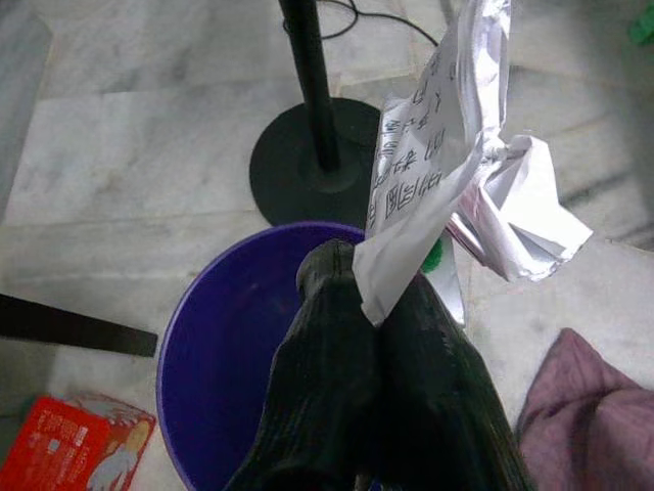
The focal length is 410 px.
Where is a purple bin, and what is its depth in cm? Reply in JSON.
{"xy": [220, 337], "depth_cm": 43.7}
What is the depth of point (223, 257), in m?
0.38
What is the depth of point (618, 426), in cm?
49.9
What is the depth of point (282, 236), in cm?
40.1
